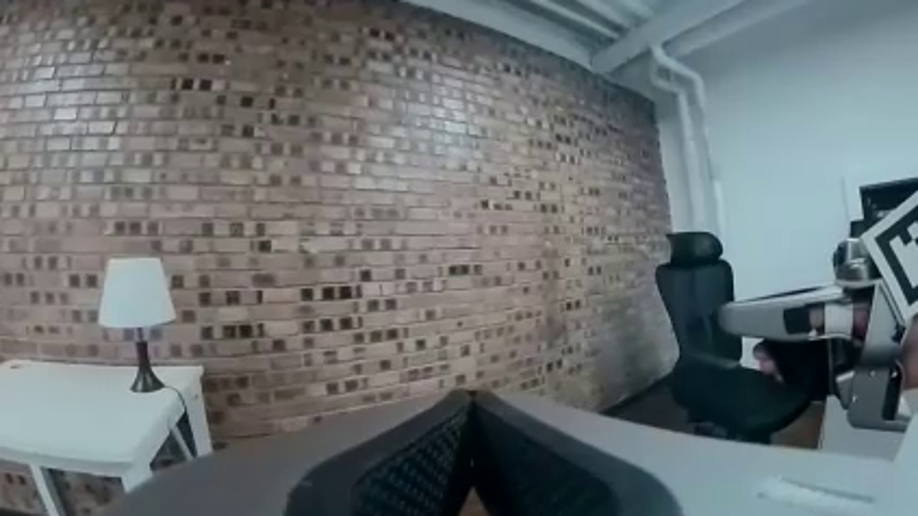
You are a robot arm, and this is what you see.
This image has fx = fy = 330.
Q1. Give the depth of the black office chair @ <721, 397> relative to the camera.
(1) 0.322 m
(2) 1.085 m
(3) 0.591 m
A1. 2

